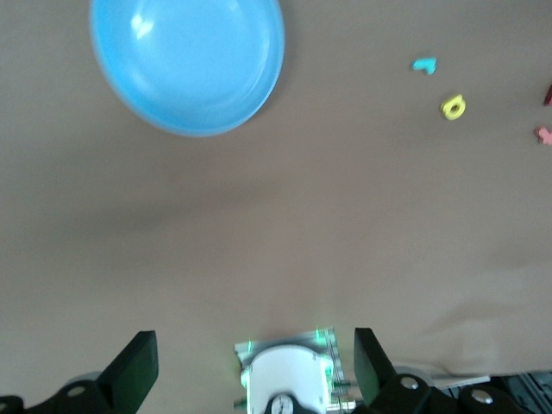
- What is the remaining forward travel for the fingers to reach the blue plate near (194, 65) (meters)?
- 0.234 m.
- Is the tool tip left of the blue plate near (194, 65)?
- No.
